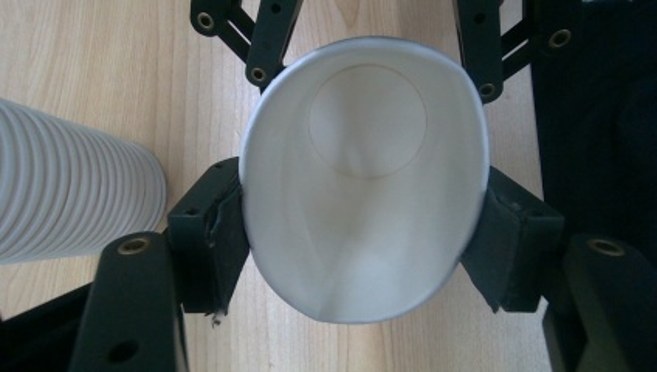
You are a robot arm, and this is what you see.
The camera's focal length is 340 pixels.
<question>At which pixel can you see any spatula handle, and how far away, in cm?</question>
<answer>I'd need a view that shows the spatula handle, and this one doesn't.</answer>
